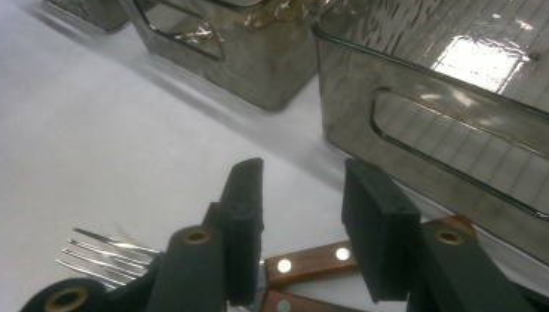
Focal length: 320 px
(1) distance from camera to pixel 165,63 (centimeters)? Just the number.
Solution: 26.7
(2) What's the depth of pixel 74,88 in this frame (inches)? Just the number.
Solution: 10.5
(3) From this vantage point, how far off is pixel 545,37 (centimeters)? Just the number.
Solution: 21.6
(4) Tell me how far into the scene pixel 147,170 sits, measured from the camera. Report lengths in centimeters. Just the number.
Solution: 20.7
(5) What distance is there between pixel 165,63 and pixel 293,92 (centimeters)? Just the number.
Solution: 11.9
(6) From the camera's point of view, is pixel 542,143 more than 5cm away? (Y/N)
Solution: Y
